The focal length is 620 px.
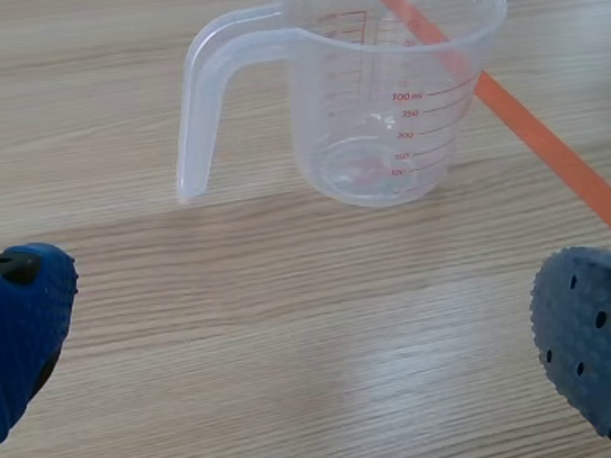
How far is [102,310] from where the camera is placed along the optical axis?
24.6cm

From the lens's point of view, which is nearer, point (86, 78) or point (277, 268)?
point (277, 268)

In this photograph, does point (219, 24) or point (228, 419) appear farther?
point (219, 24)

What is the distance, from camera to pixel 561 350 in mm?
106

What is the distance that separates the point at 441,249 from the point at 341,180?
0.179ft

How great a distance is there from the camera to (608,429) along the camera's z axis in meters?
0.096

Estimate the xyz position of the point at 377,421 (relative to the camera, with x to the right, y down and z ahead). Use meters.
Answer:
(0.025, 0.067, 0.213)

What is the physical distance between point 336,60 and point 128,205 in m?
0.125

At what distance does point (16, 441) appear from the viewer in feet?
0.651

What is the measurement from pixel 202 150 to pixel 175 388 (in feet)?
0.359

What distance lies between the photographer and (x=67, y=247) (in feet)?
0.898

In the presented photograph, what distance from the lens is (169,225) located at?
28.7 cm

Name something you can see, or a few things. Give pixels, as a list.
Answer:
- empty beaker (389, 83)

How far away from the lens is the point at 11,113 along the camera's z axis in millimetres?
359

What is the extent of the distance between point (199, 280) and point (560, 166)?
196 millimetres

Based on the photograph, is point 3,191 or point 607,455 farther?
point 3,191

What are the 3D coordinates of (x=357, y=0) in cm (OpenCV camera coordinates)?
(2.3, -10.6, 29.9)

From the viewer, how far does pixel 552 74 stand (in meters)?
0.407
